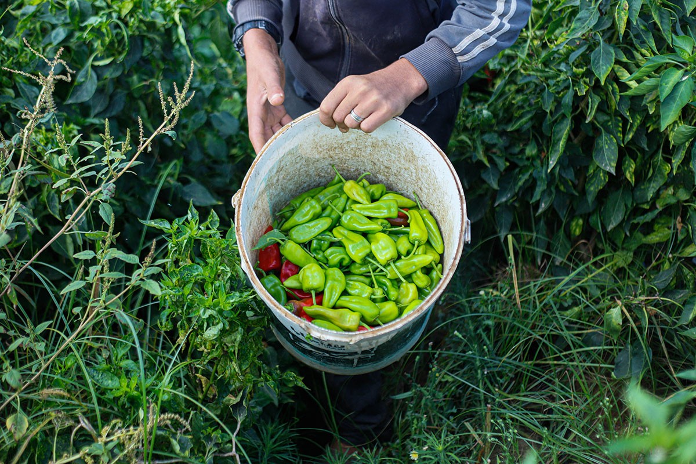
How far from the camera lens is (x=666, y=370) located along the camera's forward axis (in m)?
2.45

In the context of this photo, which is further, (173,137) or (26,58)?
(26,58)

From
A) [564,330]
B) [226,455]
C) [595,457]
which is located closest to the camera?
[226,455]

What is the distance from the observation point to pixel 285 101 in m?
2.65

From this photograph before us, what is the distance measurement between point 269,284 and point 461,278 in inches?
52.4

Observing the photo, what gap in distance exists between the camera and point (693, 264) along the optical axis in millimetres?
2553

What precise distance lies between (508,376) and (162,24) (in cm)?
230

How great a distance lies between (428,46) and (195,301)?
1190mm

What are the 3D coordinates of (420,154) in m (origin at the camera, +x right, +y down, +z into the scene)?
(0.27, -0.29, 2.13)

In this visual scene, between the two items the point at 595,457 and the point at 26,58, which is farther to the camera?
the point at 26,58

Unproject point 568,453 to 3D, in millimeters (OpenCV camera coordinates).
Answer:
(833, 836, 2146)

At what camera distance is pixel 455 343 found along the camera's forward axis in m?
2.78

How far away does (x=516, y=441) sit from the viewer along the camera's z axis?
2.24 metres

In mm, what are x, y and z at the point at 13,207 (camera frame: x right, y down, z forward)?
(-958, -69, 1625)

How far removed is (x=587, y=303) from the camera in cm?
257

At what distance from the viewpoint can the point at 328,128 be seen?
219 centimetres

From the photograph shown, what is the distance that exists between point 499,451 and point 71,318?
181 cm

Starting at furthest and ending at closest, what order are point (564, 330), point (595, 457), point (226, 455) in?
point (564, 330)
point (595, 457)
point (226, 455)

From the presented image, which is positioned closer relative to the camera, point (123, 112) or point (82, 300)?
point (82, 300)

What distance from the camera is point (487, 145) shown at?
2816 millimetres

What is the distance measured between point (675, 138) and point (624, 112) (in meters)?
0.24

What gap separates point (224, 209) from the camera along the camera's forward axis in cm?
298

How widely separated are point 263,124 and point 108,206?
69cm
